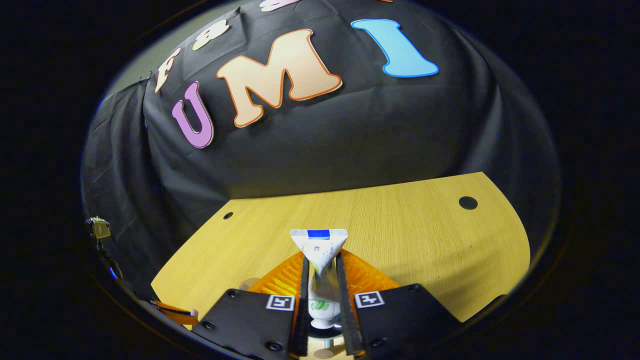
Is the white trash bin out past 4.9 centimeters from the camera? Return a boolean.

I don't see the white trash bin anywhere in the frame.

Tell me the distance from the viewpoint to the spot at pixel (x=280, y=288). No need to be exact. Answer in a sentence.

The camera is 8 centimeters from the spot at pixel (x=280, y=288).

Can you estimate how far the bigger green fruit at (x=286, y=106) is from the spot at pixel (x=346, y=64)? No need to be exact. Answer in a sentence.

I can't spot any bigger green fruit.

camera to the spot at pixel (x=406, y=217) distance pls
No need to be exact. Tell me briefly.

Close to 32 centimeters.

